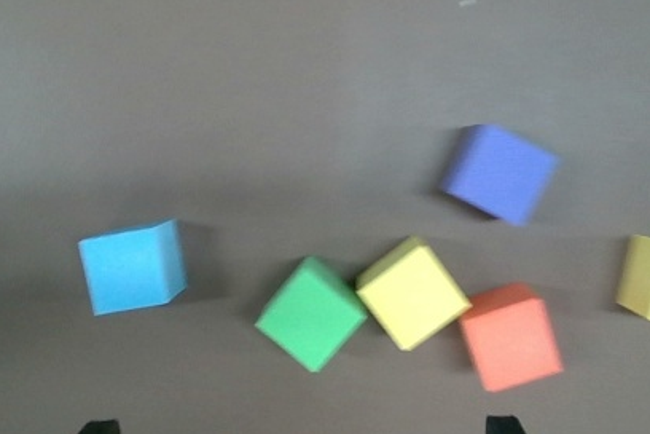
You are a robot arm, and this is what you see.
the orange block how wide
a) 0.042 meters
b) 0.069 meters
b
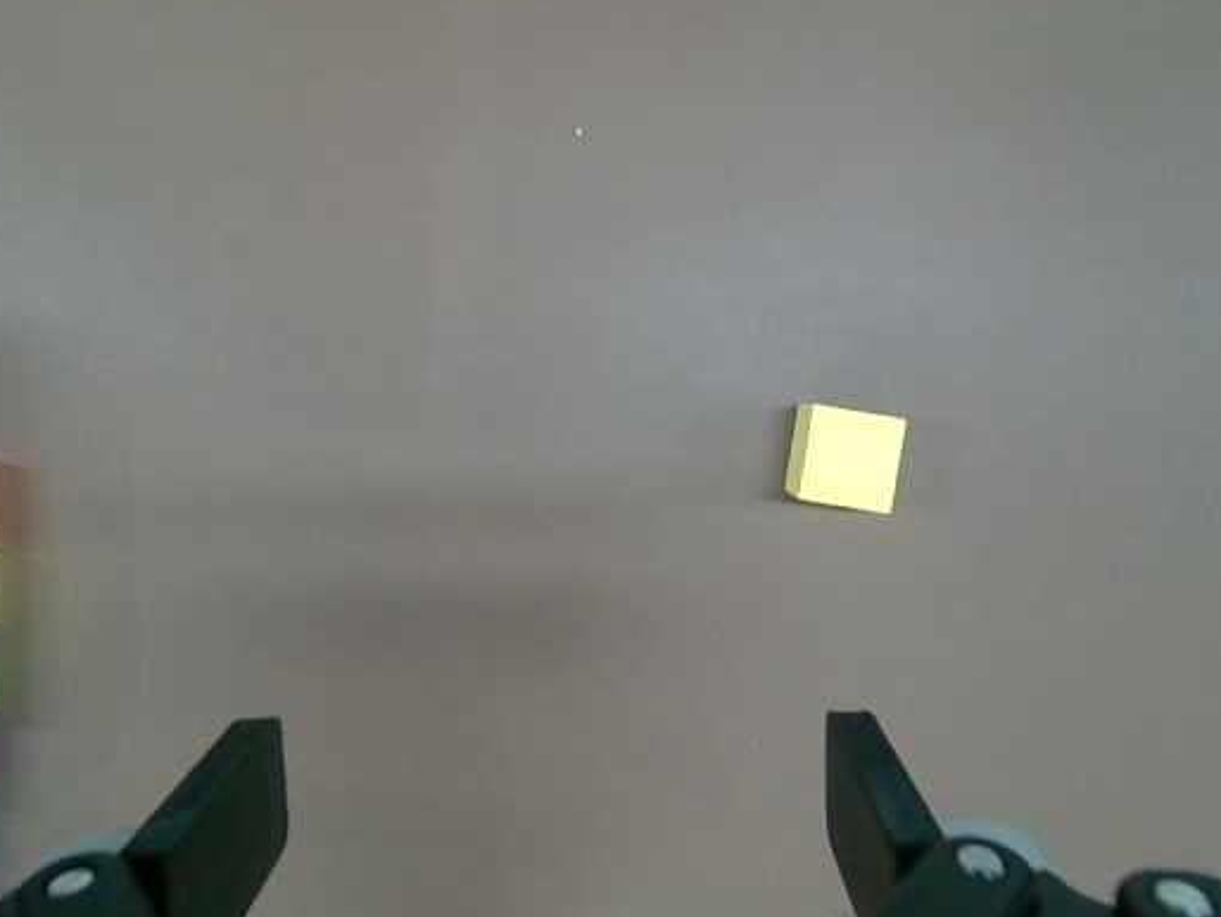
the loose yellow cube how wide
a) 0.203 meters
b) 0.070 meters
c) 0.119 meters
b
